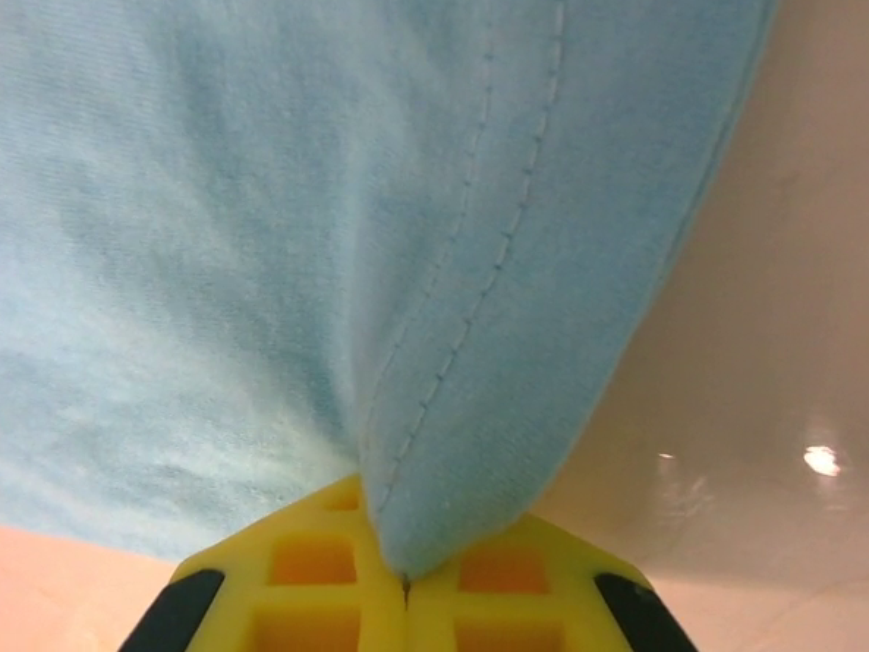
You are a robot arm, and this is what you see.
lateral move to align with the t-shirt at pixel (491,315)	right: 1.1 centimetres
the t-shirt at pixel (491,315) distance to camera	7.8 centimetres
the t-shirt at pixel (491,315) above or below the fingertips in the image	above
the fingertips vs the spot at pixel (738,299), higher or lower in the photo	lower
